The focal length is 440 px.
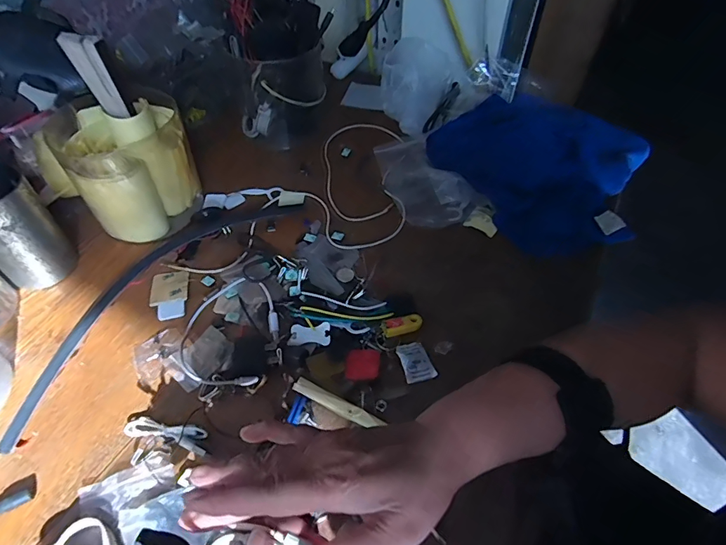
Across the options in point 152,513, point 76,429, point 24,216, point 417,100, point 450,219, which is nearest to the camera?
point 152,513

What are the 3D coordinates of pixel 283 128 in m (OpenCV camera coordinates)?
(-0.112, -0.203, 0.624)

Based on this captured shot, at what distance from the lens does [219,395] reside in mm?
393

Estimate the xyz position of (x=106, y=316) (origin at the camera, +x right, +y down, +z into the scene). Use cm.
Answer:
(-25.8, 4.4, 44.6)

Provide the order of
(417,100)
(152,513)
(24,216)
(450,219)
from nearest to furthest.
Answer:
(152,513)
(24,216)
(450,219)
(417,100)

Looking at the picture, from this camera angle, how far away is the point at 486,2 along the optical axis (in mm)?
590

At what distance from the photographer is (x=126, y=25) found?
0.64m

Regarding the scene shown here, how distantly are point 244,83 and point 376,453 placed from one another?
503 millimetres

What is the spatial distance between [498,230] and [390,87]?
270 mm

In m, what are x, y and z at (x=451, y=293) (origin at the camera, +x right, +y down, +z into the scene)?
(0.092, 0.022, 0.463)

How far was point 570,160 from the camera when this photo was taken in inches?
20.27

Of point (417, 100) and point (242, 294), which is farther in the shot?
point (417, 100)

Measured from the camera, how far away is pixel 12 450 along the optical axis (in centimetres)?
36.1

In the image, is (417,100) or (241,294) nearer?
(241,294)

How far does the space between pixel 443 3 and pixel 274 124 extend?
289mm

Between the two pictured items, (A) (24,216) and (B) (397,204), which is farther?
(B) (397,204)

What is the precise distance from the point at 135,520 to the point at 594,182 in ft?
1.80

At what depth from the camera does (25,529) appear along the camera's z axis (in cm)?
33.0

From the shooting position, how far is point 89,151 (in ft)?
1.54

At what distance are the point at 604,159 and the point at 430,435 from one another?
43.0 cm

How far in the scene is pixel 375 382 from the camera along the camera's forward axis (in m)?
0.40

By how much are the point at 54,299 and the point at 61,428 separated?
0.485ft

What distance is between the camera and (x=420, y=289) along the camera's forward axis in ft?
1.52
